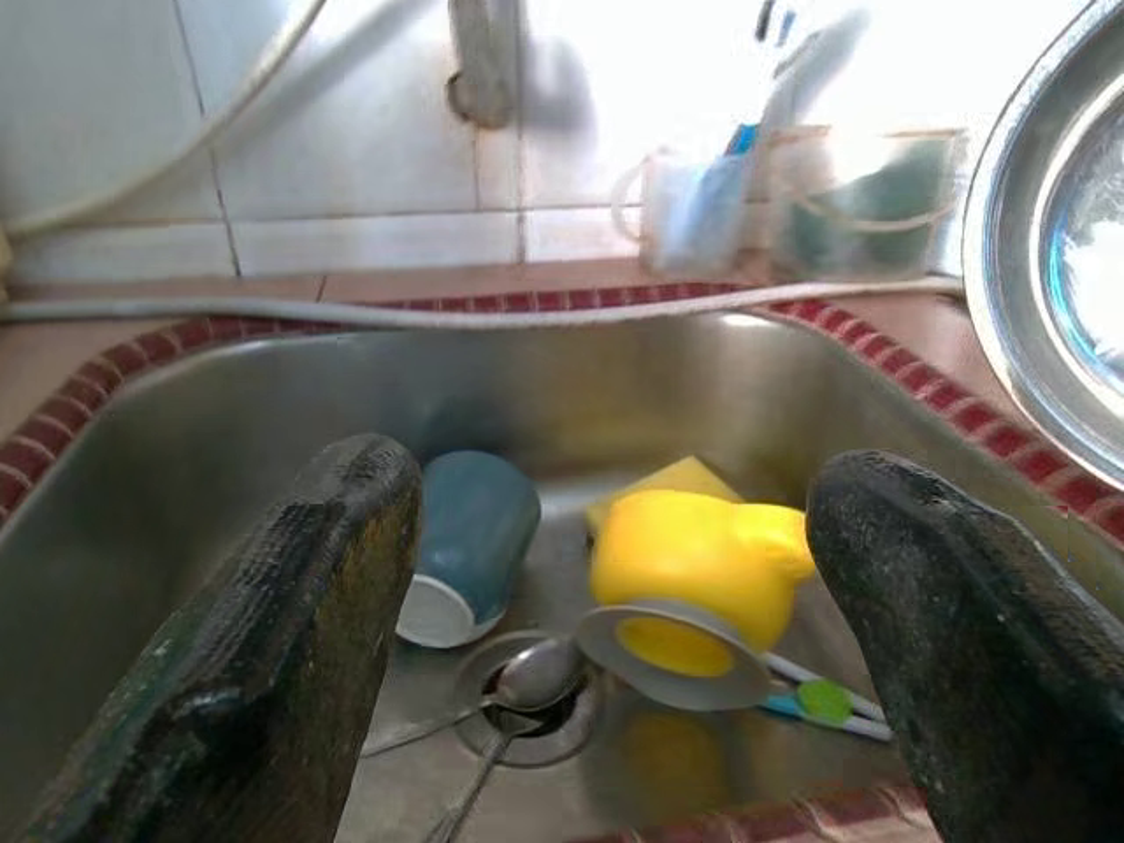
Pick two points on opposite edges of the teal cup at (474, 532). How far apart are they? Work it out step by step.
Real size: about 10.9 cm
Edges: (456, 647), (488, 453)
Size in the image = sqrt((488 - 456)^2 + (647 - 453)^2) = 197 px
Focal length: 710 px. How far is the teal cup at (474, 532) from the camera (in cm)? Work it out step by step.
Distance = focal length * real size / size in the image = 710 * 10.9 / 197 = 39.3 cm
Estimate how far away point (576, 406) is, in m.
0.45
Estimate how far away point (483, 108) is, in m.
0.38
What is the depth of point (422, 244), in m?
0.47
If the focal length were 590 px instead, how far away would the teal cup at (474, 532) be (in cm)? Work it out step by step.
Distance = focal length * real size / size in the image = 590 * 10.9 / 197 = 32.6 cm
